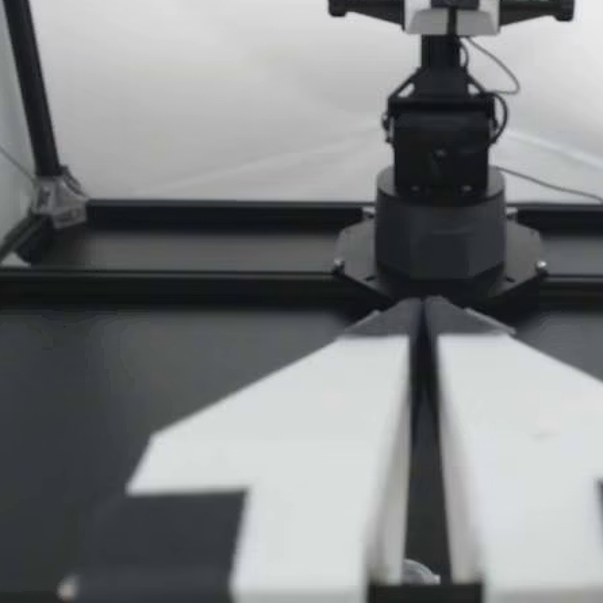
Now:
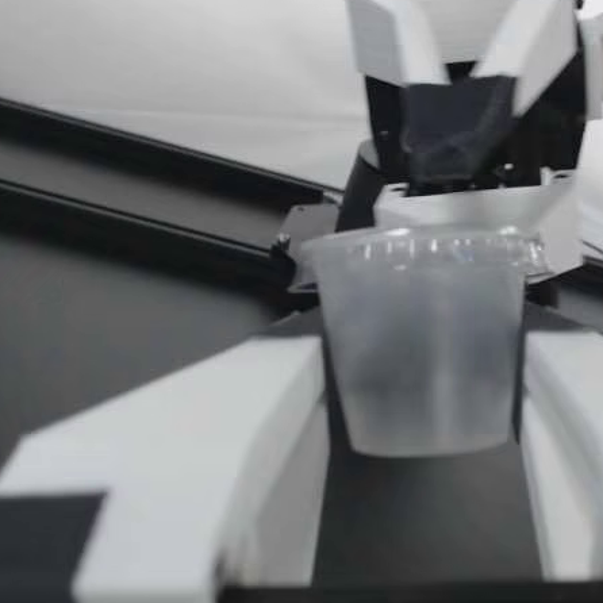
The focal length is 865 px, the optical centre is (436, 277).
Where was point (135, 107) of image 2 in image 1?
[199, 174]
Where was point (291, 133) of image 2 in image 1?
[325, 160]
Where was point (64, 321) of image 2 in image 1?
[203, 366]
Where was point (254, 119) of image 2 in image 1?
[293, 157]
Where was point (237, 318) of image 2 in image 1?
[319, 330]
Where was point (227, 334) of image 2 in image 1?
[315, 346]
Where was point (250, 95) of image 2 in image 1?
[285, 139]
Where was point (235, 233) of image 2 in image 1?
[302, 263]
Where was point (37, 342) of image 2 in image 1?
[190, 386]
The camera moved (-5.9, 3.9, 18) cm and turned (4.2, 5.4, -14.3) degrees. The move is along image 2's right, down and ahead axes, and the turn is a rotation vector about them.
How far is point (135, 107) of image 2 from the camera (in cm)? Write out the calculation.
Same point in image 1: (199, 174)
Lens distortion: small
With the camera's turn undone = (199, 174) rotated by (-4.2, -5.4, 14.3) degrees = (138, 169)
Shift in y = 169 - 107 = 62 px
Pixels from centre = 169 - 277 = -108 px
Depth = (focal length · move down - pixels from centre · move ahead) / shift = (865 · 3.9 - (-108) · 18) / 62 = (3373.5 - (-1944)) / 62 = 5317.5 / 62 = 85.8 cm
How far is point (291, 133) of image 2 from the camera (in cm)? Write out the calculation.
Same point in image 1: (325, 160)
Lens distortion: small
With the camera's turn undone = (325, 160) rotated by (-4.2, -5.4, 14.3) degrees = (268, 188)
Shift in y = 188 - 133 = 55 px
Pixels from centre = 188 - 277 = -89 px
Depth = (focal length · move down - pixels from centre · move ahead) / shift = (865 · 3.9 - (-89) · 18) / 55 = (3373.5 - (-1602)) / 55 = 4975.5 / 55 = 90.5 cm
